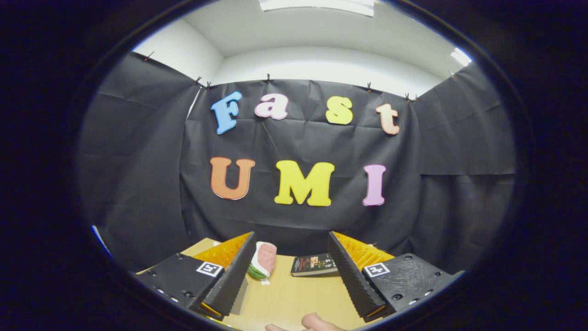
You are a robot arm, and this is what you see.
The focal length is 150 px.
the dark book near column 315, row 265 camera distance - 57.0 cm
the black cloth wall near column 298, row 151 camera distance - 92.4 cm
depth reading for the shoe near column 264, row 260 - 54.0 cm
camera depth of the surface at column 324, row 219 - 86.2 cm
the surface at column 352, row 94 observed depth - 96.3 cm
